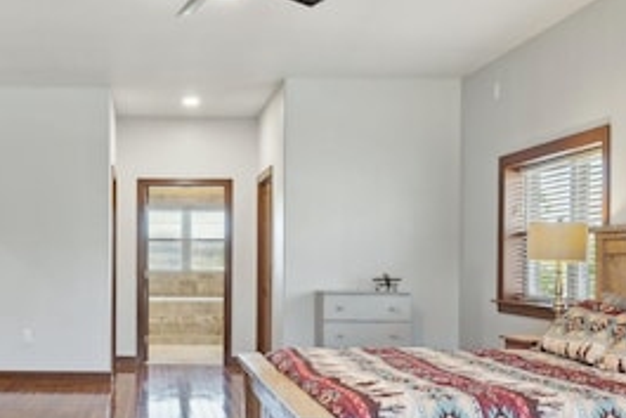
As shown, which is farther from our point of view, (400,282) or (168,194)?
(168,194)

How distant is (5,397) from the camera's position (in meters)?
6.21

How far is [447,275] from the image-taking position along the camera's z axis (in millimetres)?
7156

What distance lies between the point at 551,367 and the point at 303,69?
3508 millimetres

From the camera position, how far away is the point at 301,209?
6.91m

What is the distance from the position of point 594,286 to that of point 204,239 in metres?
6.04

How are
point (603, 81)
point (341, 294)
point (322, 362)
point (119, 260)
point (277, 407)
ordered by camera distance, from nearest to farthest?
point (277, 407) → point (322, 362) → point (603, 81) → point (341, 294) → point (119, 260)

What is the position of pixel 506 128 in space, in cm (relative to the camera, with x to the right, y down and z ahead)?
(138, -58, 652)

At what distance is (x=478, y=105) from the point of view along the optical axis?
698 centimetres

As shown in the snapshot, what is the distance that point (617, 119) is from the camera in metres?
5.09

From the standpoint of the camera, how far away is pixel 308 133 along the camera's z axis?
6.99 metres

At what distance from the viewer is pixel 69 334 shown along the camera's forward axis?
697 centimetres

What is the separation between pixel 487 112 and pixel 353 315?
1.89 meters

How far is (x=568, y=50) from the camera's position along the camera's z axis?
568cm

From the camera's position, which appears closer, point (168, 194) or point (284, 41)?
point (284, 41)

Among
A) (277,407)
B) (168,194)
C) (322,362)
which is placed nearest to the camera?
(277,407)

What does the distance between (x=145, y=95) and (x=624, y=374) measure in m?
4.98

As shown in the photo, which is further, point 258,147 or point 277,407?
point 258,147

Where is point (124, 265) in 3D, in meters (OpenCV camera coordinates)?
(-1.95, 0.59, 8.28)

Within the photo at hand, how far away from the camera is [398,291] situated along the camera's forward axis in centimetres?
694

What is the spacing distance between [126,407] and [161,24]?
9.26 feet

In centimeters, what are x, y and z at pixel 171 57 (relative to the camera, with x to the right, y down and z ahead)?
(-107, -114, 614)

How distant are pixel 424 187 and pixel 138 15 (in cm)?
308
